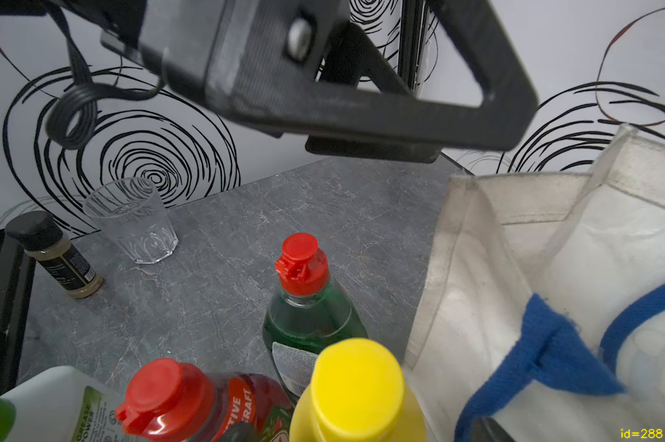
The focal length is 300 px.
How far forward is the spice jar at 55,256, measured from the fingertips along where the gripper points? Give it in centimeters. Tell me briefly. About 25.3 cm along the axis.
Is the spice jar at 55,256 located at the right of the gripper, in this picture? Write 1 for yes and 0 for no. 0
